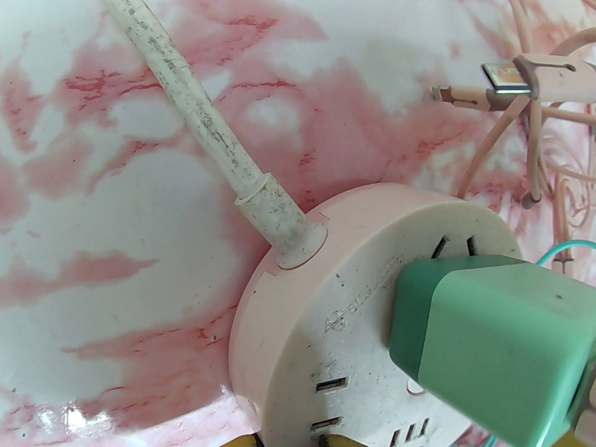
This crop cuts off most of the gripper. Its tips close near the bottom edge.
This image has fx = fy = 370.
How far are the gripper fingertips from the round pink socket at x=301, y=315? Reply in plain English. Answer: The round pink socket at x=301, y=315 is located 1.7 inches from the end effector's fingertips.
